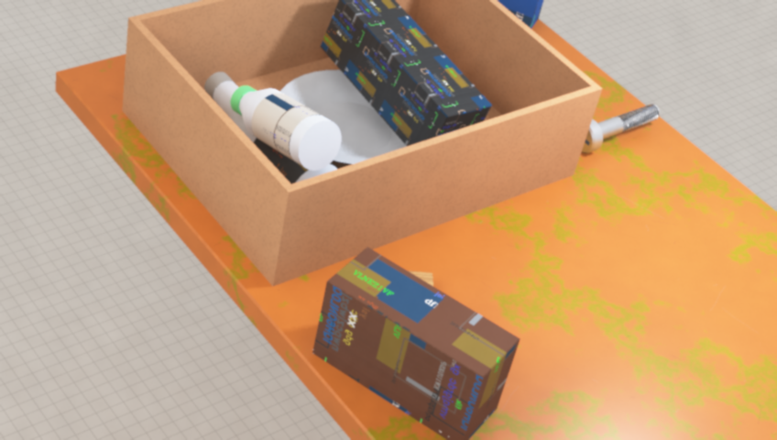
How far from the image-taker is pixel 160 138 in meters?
1.48

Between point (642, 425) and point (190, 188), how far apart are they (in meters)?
0.51

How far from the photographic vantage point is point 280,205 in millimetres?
1311

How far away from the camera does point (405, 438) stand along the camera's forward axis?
4.119 ft

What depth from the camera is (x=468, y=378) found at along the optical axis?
3.961 feet

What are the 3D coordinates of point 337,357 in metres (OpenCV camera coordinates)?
(-0.046, 0.125, 1.295)

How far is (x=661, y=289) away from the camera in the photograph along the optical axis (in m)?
1.47

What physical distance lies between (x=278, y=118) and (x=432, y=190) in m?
0.17

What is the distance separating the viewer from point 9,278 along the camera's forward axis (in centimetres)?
239.1

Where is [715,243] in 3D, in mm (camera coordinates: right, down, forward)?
(353, 25, 1538)

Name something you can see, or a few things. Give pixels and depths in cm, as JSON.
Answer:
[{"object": "bottle", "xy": [288, 126], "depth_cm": 137.0}, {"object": "box", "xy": [401, 71], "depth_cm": 150.7}]

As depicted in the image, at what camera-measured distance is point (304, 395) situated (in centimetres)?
230.9

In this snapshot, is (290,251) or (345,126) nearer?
(290,251)

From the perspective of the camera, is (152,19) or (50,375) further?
(50,375)

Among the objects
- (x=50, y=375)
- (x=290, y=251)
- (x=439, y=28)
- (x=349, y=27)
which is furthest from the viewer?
(x=50, y=375)

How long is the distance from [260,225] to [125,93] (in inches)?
10.35

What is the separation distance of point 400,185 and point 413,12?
1.261 ft

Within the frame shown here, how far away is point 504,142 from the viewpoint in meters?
1.46
